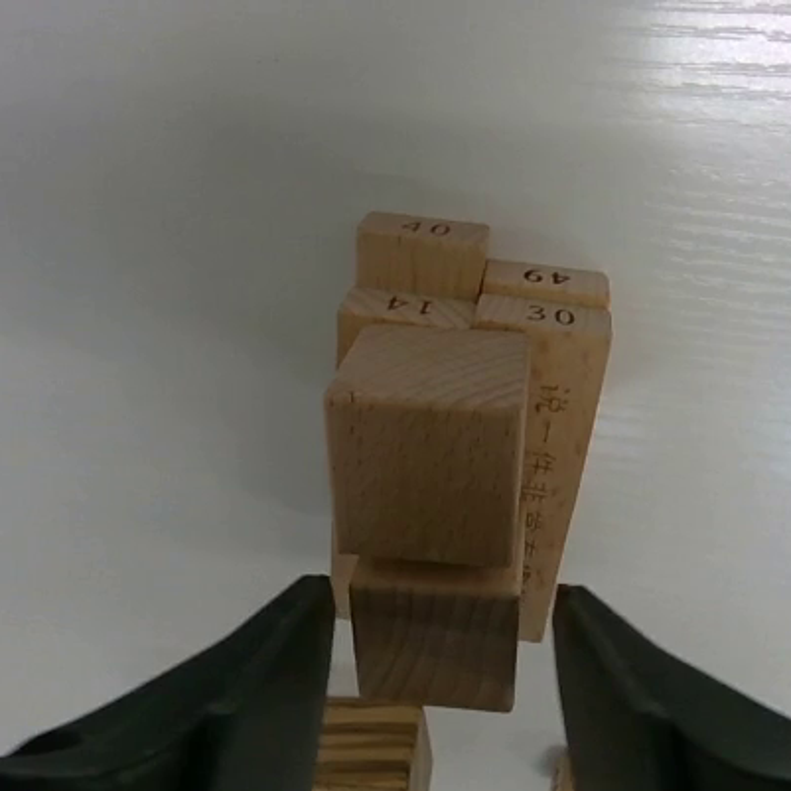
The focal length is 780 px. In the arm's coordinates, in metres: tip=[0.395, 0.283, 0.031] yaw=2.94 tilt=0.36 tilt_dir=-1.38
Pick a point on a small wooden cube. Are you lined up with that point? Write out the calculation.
Small wooden cube: at (405, 255)
Going straight down, the gripper lands at: (437, 595)
Error right in the image ≈ -0.010 m
Error up in the image ≈ 0.057 m
Image right, in the arm's axes = (cos(yaw), sin(yaw)) = (cos(2.94), sin(2.94)) = (-0.980, 0.200)
Image up, in the arm's axes = (-sin(yaw), cos(yaw)) = (-0.200, -0.980)
Move = error right × image right + error up × image up = -0.010 × (-0.980, 0.200) + 0.057 × (-0.200, -0.980) = (-0.002, -0.058) m
Target = tip + move = (0.395, 0.283) + (-0.002, -0.058) = (0.393, 0.225) m
Distance to move = √((-0.002)² + (-0.058)²) = 0.058 m
Lined up (within 0.02 m)? 0.058 ≥ 0.02, so no
